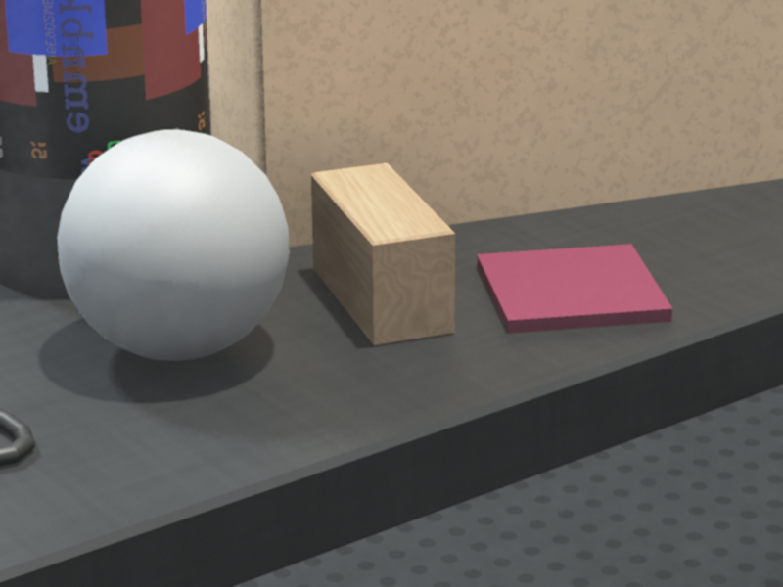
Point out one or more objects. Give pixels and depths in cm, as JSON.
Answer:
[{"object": "block", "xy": [384, 253], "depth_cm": 67.5}]

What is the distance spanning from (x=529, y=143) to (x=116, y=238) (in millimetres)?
181

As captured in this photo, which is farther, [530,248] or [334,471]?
[530,248]

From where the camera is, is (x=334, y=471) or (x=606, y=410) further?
(x=606, y=410)

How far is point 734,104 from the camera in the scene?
0.790 metres

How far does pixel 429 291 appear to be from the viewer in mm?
685

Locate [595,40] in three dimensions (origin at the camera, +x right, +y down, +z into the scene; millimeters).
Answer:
(67, -83, 763)

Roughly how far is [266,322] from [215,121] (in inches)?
4.75

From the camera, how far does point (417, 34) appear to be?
2.433ft

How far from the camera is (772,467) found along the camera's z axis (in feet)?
6.695

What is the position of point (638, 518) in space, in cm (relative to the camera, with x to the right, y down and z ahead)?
(20.9, 19.0, 196.0)

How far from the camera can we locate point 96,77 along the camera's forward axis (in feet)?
2.263

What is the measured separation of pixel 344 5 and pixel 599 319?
12.9 cm

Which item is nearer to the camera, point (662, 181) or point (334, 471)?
point (334, 471)

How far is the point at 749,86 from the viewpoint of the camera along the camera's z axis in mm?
790

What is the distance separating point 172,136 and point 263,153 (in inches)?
3.43

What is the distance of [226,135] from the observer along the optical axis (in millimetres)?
788

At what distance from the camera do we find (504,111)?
76.2 centimetres
